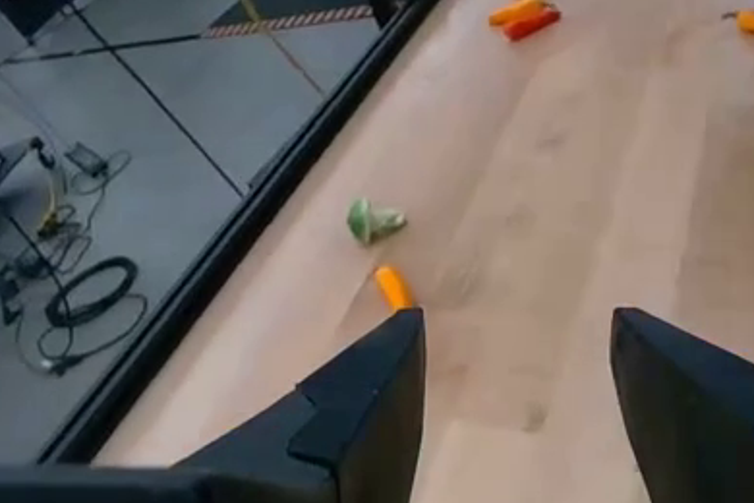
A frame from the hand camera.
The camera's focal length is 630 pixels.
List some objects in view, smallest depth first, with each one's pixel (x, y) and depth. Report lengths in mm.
orange pepper: [391, 283], 370 mm
red pepper: [521, 29], 563 mm

